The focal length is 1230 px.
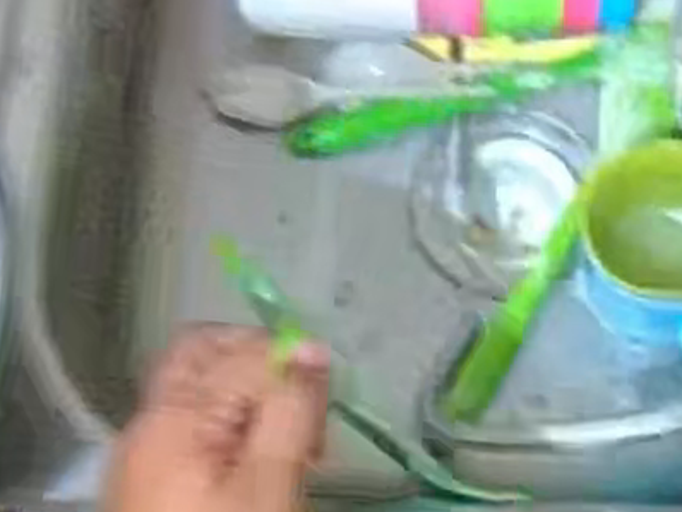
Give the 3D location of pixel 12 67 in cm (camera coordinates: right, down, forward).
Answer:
(-14.7, -8.5, 56.9)

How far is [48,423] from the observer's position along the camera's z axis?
1.706 ft

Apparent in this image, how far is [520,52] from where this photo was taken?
0.68m

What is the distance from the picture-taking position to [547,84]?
2.230ft

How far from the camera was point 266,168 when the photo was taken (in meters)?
0.69

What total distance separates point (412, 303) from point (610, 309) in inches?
4.14

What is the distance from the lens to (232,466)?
39.0 centimetres

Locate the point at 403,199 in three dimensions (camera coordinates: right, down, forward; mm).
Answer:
(35, -32, 688)

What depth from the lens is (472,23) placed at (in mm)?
642

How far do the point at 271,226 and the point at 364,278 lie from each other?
58mm

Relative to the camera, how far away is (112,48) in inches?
25.16

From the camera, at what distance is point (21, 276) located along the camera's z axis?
522 millimetres

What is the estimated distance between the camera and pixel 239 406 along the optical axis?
40.6cm

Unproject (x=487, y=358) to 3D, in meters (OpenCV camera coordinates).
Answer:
(0.076, 0.053, 0.635)
